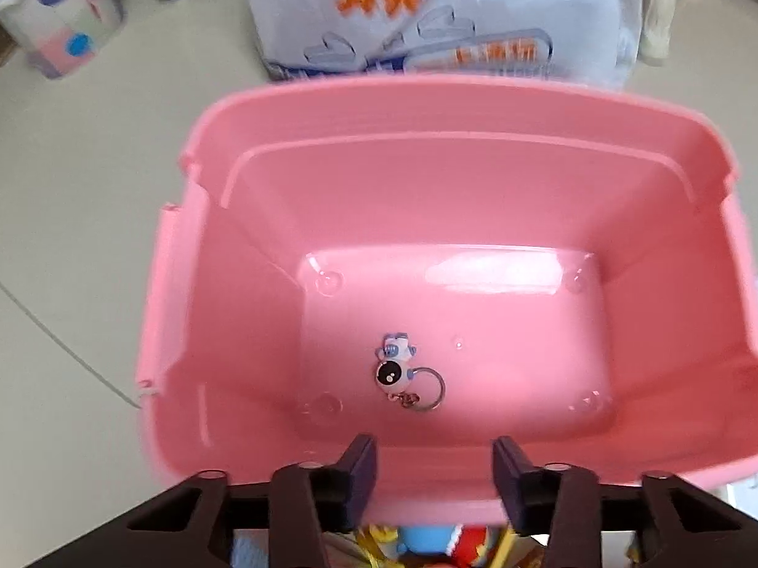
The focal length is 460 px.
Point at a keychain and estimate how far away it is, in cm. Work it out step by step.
Location: (396, 370)
Opposite edges: (381, 346), (433, 409)
Span in the image = √((433 - 381)² + (409 - 346)²) = 82 px
Real span ≈ 5.5 cm
Distance from the camera = focal length · real span / span in the image = 460 · 5.5 / 82 = 30.9 cm
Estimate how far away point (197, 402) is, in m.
0.178
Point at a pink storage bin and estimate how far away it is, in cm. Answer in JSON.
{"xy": [557, 245], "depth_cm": 32.4}
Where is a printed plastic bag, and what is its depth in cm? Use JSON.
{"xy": [335, 6], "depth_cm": 28.9}
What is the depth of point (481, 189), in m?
0.266
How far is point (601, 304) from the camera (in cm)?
32.1
